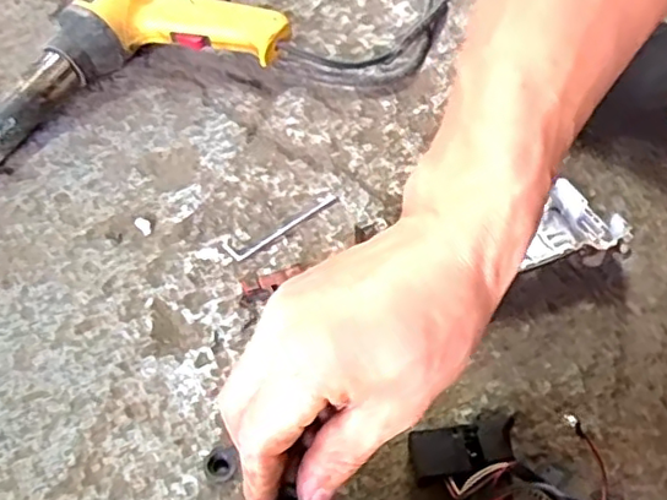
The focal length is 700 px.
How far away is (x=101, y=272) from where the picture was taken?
1.524ft

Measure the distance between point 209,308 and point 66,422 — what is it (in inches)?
4.19

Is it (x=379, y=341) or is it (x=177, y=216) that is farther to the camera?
(x=177, y=216)

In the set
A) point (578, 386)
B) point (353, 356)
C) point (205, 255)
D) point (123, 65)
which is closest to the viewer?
point (353, 356)

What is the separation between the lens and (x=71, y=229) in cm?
48.8

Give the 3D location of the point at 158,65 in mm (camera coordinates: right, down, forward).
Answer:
(-148, -156, 592)

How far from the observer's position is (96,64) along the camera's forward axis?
0.561m

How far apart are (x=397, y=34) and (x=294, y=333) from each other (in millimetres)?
407

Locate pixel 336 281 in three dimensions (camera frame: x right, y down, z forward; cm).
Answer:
(0.1, 1.3, 29.3)

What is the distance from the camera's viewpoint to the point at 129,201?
503mm

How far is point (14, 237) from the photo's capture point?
0.485 metres

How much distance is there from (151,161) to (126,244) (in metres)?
0.080

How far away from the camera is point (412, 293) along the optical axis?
28.1cm

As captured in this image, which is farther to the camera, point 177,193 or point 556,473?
point 177,193

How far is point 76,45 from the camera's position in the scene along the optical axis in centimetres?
54.2

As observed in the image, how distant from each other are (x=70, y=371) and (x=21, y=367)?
3.1 cm

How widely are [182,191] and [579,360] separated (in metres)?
0.292

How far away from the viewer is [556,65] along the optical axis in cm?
28.9

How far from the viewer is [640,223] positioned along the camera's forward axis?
483 mm

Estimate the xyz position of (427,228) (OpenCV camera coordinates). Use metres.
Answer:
(0.041, -0.009, 0.304)

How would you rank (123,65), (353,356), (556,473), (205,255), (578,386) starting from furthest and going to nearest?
(123,65)
(205,255)
(578,386)
(556,473)
(353,356)

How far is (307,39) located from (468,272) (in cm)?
38.4

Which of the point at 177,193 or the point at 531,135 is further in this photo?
the point at 177,193
